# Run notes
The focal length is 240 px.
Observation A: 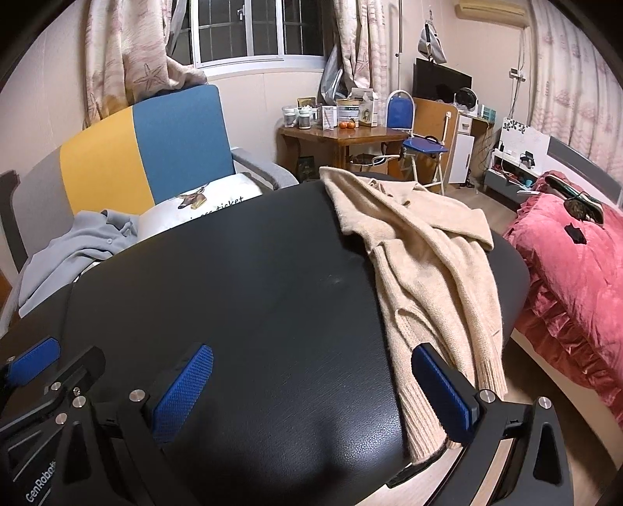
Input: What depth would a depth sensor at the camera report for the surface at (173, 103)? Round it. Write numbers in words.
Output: sixty-five centimetres
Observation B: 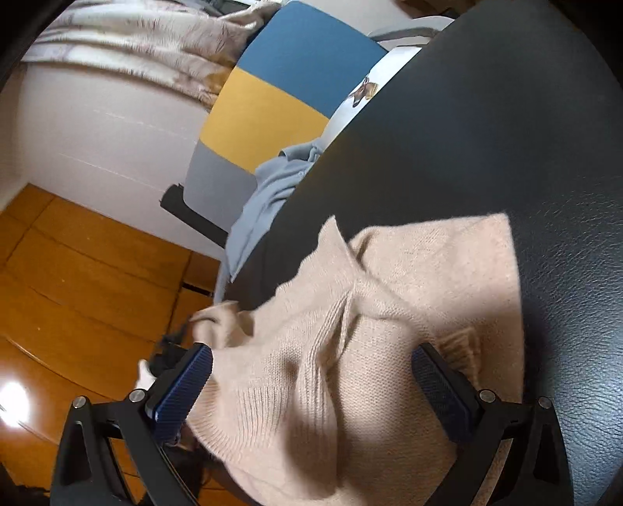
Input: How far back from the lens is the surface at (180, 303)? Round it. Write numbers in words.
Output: one hundred thirty-two centimetres
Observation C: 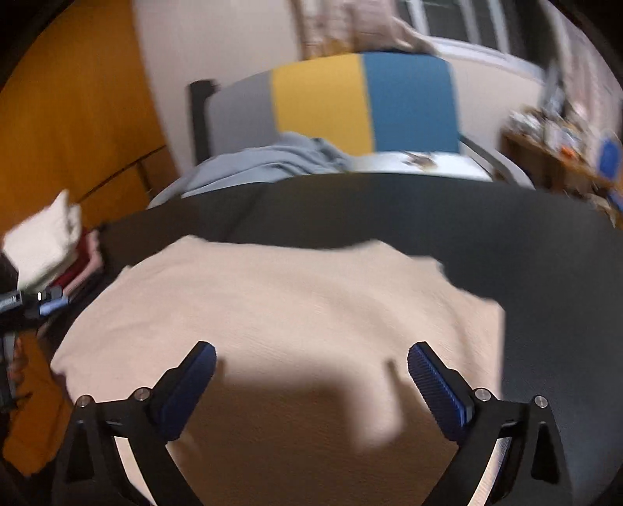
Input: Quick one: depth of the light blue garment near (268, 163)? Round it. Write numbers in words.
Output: seventy-four centimetres
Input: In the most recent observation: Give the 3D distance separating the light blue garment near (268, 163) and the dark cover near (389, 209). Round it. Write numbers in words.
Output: fifty-six centimetres
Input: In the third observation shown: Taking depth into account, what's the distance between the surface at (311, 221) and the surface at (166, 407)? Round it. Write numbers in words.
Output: twenty-nine centimetres
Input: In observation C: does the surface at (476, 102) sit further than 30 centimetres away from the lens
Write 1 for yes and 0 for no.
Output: 1
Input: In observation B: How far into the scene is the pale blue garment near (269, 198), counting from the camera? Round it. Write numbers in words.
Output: seventy-nine centimetres
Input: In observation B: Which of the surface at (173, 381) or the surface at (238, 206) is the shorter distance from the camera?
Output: the surface at (173, 381)
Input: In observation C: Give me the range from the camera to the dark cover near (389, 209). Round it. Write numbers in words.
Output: thirty-two centimetres
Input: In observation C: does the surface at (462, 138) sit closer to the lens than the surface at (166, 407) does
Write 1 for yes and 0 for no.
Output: 0
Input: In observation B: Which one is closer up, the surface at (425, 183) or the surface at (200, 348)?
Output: the surface at (200, 348)
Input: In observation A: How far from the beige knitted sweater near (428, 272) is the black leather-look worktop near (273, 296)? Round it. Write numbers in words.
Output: twenty centimetres
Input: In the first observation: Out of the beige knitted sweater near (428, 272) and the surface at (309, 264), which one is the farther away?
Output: the surface at (309, 264)
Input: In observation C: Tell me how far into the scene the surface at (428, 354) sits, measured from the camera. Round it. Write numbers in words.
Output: nine centimetres
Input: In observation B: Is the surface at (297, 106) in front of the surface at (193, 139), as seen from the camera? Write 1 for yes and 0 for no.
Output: 1
